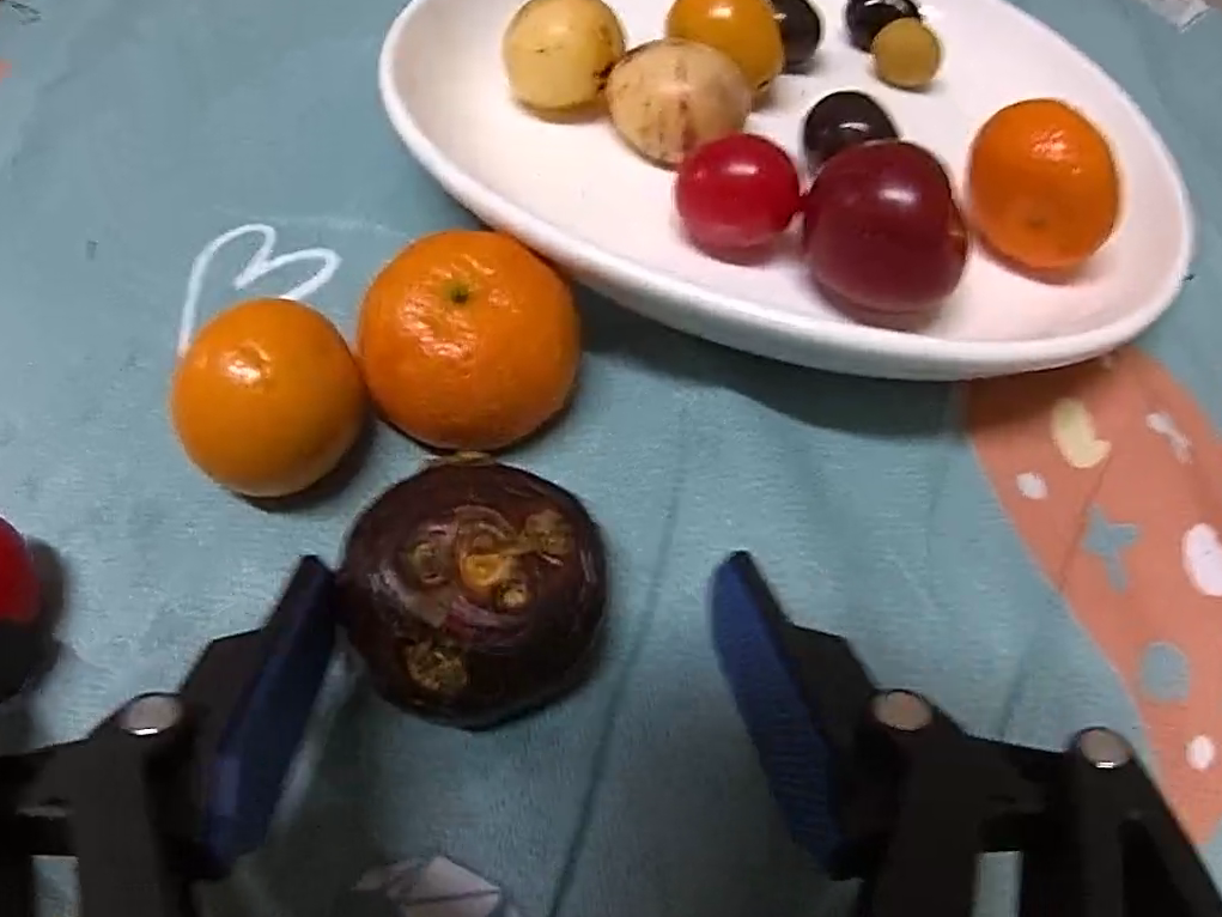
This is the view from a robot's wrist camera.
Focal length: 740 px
Ignore everything else; how wide is the dark purple-brown fruit at pixel (475, 569) in centimeters?
4.3
What depth would a depth sensor at the camera report for the dark purple-brown fruit at pixel (475, 569) in centimeters?
11.2
